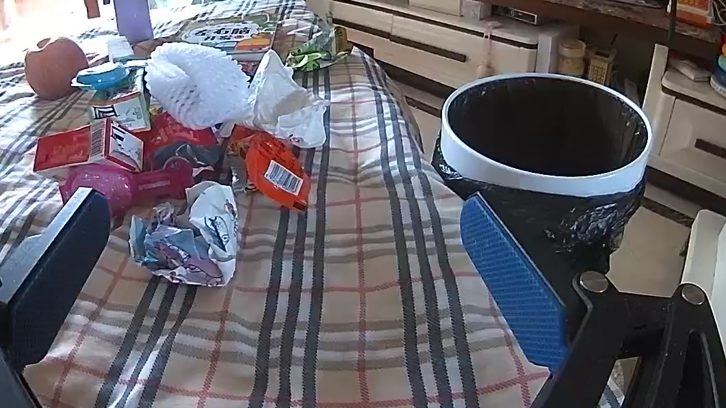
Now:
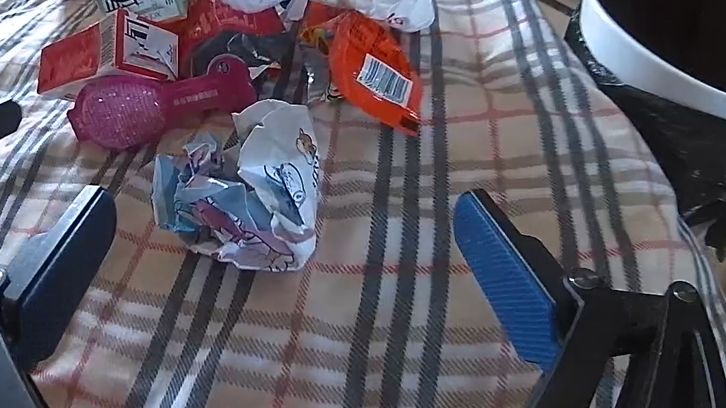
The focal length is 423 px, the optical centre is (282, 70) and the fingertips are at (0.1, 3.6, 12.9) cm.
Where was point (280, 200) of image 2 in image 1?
[214, 238]
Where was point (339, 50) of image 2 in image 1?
[253, 157]
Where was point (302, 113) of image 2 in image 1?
[228, 191]
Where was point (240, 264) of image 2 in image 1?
[187, 281]
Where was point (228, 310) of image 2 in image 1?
[178, 314]
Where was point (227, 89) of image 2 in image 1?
[176, 180]
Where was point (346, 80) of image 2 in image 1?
[257, 177]
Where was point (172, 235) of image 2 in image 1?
[140, 267]
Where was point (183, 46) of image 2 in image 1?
[147, 149]
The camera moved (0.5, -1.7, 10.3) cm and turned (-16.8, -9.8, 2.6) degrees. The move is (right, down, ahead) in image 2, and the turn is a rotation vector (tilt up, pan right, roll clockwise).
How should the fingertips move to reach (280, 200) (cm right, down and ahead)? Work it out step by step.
Match in image 1: (214, 238)
Lens distortion: too large to triangulate
Depth by eye ≈ 13.5 cm
Right of the camera ≈ 0.0 cm
Down from the camera ≈ 4.3 cm
From the fingertips = (right, down, depth) − fingertips = (0.0, 4.3, 13.5) − (0.1, 3.6, 12.9) = (-0.1, 0.7, 0.6) cm
If I closed now, would that point be between the fingertips? yes
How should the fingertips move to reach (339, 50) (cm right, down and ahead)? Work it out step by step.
Match in image 1: (253, 157)
Lens distortion: too large to triangulate
Depth by eye ≈ 17.8 cm
Right of the camera = (x − centre x) × depth ÷ focal length = (339 − 282) × 17.8 ÷ 423 = 2.4 cm
Down from the camera = (y − centre y) × depth ÷ focal length = (50 − 70) × 17.8 ÷ 423 = -0.8 cm
From the fingertips = (right, down, depth) − fingertips = (2.4, -0.8, 17.8) − (0.1, 3.6, 12.9) = (2.3, -4.4, 4.9) cm
If I closed now, would that point be between the fingertips? no
